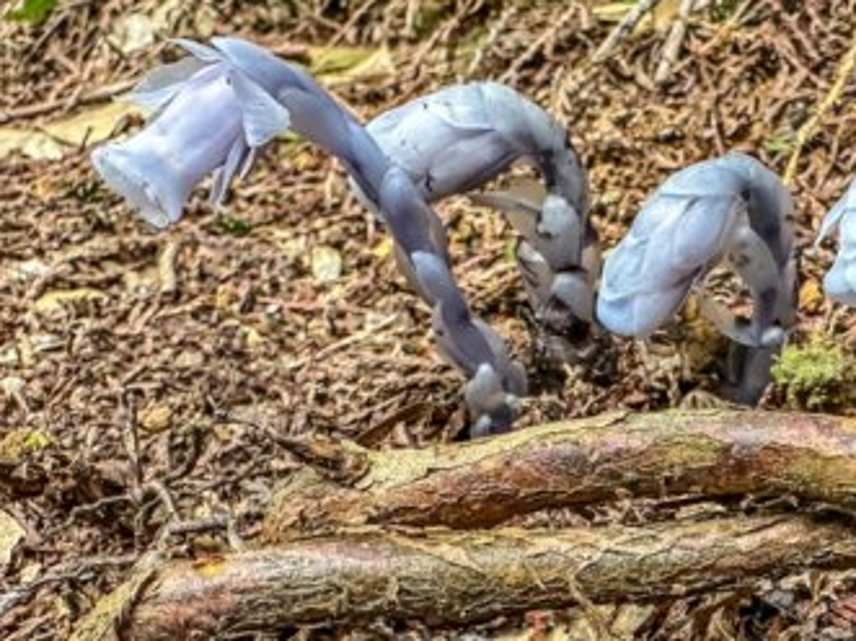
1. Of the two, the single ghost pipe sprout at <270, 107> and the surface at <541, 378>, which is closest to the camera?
The single ghost pipe sprout at <270, 107>.
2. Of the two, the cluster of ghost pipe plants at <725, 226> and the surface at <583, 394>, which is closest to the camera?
The cluster of ghost pipe plants at <725, 226>.
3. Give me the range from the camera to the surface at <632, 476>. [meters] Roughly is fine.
About 0.24 meters.
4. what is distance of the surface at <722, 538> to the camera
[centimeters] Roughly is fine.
About 24 centimeters.
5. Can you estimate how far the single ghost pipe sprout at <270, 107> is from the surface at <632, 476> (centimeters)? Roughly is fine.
About 6 centimeters.
